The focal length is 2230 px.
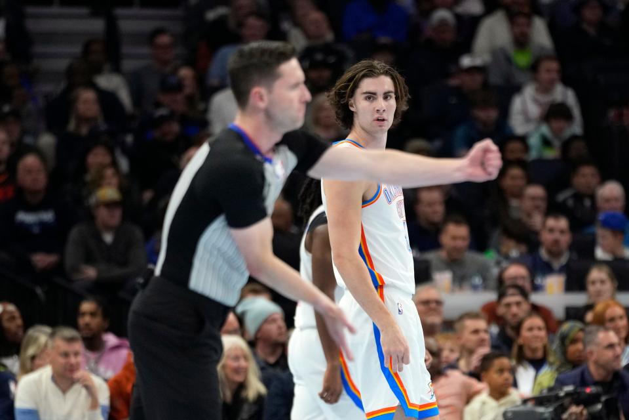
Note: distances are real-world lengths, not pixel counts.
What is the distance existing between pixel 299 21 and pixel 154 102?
2.94 metres

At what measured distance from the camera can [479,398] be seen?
52.0 ft

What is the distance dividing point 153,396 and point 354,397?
8.91 ft

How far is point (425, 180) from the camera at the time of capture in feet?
26.6

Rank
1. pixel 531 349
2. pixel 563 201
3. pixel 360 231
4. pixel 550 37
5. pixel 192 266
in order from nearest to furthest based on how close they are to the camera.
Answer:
pixel 192 266
pixel 360 231
pixel 531 349
pixel 563 201
pixel 550 37

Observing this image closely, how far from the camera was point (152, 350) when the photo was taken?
8094mm

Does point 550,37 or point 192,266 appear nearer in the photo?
point 192,266

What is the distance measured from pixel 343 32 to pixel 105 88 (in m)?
4.04

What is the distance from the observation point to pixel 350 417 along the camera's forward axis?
10930 millimetres

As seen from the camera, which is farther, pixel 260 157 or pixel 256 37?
pixel 256 37

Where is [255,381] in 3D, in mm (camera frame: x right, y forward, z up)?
(-429, 16344, -1254)

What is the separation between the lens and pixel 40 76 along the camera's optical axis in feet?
95.7

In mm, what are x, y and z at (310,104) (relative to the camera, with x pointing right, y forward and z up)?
(-38, 23750, 1119)

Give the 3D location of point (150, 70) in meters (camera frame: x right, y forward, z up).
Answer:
(-1.97, 26.86, 1.68)

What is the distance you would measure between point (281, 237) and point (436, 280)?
4.68 ft

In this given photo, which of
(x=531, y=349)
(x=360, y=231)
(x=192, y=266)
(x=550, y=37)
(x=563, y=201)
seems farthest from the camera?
(x=550, y=37)

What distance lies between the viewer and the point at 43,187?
71.2ft

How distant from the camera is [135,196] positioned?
22500 millimetres

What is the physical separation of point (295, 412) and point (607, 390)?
513 centimetres

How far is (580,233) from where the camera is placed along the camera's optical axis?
23.3 meters

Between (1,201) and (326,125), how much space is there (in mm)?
3440

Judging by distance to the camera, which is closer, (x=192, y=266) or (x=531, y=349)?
(x=192, y=266)

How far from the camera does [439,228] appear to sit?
2225 centimetres
